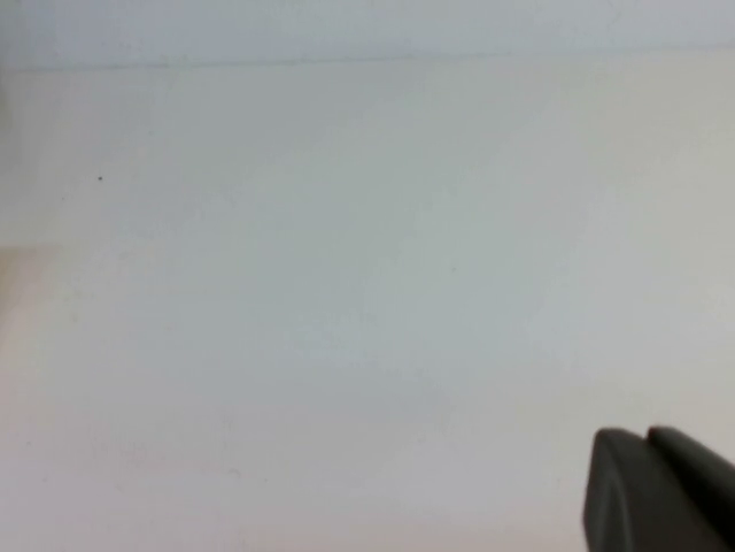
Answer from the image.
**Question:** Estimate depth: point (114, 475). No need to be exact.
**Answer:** I'd estimate 29 cm.

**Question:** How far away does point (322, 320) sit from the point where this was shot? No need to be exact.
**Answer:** Roughly 36 cm from the viewpoint.

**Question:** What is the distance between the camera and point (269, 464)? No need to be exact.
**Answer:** 30 cm, roughly.

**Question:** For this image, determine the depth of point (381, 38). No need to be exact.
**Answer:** The camera is 57 cm from point (381, 38).

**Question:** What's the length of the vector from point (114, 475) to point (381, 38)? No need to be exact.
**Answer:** The distance is about 41 cm.

